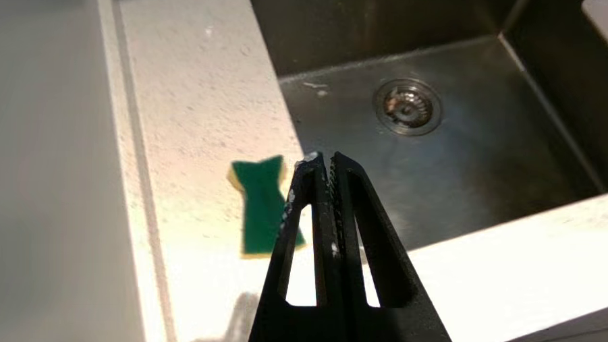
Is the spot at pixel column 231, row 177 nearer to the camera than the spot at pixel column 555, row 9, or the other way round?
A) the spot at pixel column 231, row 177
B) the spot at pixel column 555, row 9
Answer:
A
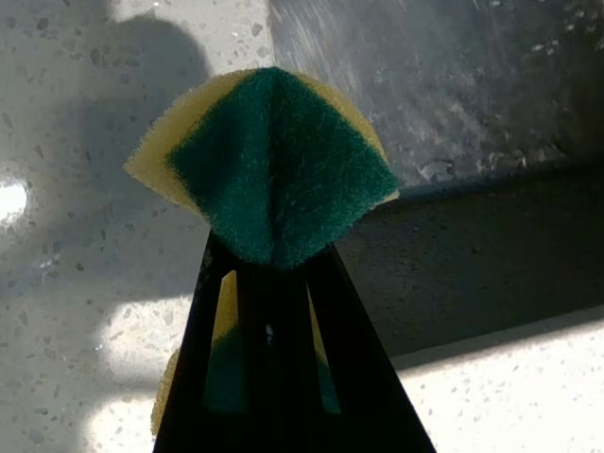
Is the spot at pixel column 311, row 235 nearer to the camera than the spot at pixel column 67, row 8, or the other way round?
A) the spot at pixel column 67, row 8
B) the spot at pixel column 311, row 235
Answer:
B
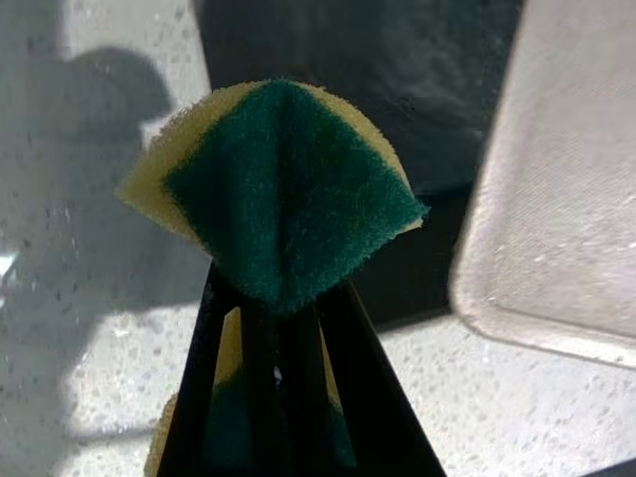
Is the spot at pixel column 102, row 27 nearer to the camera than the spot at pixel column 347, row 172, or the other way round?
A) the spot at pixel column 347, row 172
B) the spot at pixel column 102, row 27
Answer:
A
